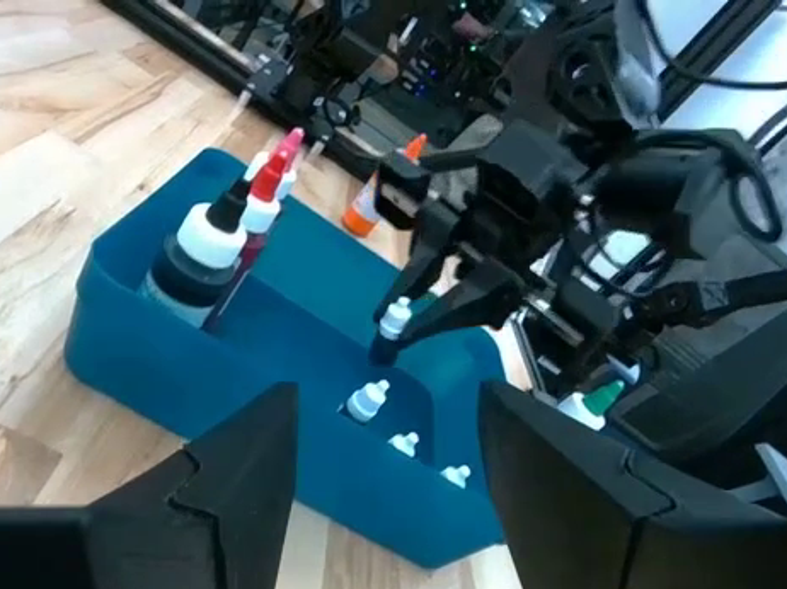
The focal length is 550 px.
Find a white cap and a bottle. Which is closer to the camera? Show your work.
White cap: pixel (397, 315), depth ~ 33.5 cm
Bottle: pixel (360, 215), depth ~ 58.7 cm
Comparison: 33.5 < 58.7
Answer: white cap
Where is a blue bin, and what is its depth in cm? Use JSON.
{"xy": [186, 375], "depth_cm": 24.8}
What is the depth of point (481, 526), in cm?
27.8
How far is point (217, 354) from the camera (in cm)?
23.8
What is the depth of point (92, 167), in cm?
39.6
